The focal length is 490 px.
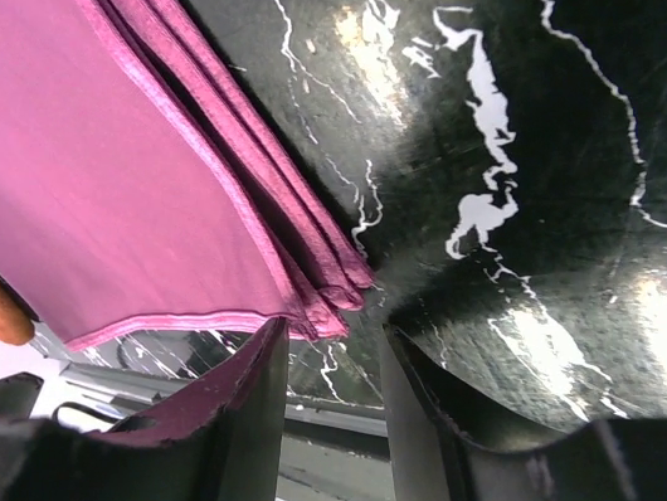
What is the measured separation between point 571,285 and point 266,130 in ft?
0.243

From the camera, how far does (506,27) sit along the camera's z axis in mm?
74

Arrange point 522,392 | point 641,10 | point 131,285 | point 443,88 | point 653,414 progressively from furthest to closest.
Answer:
point 131,285
point 522,392
point 653,414
point 443,88
point 641,10

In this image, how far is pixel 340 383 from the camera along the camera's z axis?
7.66 inches

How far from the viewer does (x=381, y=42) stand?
8.7 cm

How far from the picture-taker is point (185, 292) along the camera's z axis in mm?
197

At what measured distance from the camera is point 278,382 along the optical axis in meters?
0.129

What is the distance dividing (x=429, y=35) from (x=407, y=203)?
37 millimetres

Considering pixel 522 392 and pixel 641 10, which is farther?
pixel 522 392

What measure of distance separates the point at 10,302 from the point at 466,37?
477 mm

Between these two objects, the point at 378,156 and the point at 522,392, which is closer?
the point at 378,156

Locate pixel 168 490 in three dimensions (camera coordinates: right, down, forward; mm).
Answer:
(-17, 24, 49)

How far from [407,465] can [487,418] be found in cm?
2.4

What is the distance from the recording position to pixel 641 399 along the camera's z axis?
0.112 meters

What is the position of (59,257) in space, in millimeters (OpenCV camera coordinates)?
(-135, 4, 243)

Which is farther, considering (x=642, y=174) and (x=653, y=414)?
(x=653, y=414)

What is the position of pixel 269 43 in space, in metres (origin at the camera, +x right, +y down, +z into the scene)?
(-0.013, -0.041, 0.100)

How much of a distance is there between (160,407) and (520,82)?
8.1 centimetres

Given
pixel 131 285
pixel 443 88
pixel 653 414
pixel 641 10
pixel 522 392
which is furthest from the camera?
pixel 131 285

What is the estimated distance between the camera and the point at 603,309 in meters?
0.100

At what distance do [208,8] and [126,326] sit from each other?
0.192 meters

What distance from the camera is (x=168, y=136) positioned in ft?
0.431

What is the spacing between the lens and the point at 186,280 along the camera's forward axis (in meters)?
0.189
